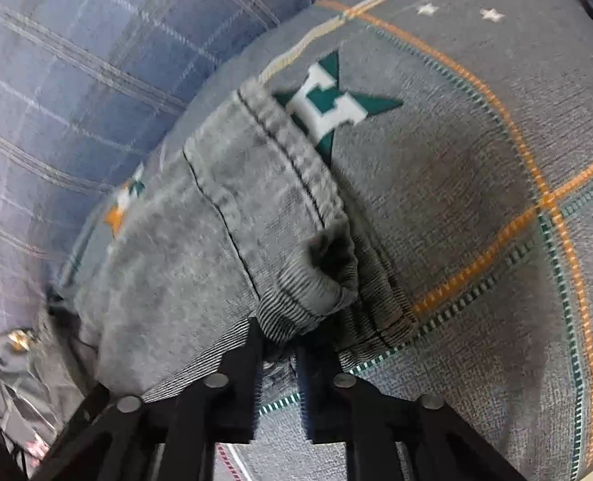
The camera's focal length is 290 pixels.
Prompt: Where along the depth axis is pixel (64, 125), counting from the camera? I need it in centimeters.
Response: 23.9 centimeters.

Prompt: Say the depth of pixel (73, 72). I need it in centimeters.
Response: 20.5 centimeters.

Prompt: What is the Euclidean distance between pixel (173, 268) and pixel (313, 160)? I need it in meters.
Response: 0.122 meters.

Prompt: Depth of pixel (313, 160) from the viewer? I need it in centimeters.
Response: 14.6 centimeters.

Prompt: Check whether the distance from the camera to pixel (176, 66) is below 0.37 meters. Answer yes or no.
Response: Yes.

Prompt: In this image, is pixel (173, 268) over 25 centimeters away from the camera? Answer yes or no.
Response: No.

